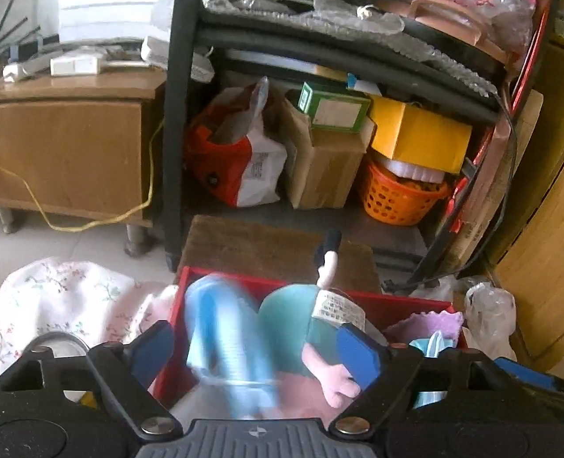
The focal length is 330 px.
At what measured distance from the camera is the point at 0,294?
0.255 meters

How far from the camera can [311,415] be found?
0.627 ft

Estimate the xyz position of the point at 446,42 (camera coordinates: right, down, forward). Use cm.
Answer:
(24.6, -27.9, 38.5)

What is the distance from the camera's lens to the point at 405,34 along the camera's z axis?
38.2 centimetres

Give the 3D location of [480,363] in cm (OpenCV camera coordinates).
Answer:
(6.1, 3.9, 8.1)

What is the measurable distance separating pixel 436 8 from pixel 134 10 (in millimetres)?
628

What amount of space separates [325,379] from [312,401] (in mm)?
20

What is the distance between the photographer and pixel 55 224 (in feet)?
1.834

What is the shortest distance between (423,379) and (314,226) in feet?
1.931

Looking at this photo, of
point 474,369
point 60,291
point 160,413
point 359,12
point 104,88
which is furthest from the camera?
point 104,88

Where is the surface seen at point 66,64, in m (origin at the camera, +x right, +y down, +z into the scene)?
(-0.384, -0.314, 0.453)

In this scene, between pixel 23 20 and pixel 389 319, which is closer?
pixel 389 319

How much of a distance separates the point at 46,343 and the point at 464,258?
754 millimetres

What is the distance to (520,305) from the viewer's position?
0.604 m

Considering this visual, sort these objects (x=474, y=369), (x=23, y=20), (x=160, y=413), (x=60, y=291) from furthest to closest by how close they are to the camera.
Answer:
1. (x=23, y=20)
2. (x=60, y=291)
3. (x=474, y=369)
4. (x=160, y=413)

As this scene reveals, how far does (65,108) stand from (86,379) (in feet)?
1.727

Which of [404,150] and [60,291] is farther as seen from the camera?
[404,150]

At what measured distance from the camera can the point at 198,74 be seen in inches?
20.65

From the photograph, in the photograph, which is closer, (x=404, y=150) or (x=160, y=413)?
(x=160, y=413)

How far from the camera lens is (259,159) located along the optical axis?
610mm

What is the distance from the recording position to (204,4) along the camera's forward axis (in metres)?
0.351

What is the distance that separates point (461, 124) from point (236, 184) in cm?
46.3

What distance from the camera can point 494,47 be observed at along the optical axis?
0.377m
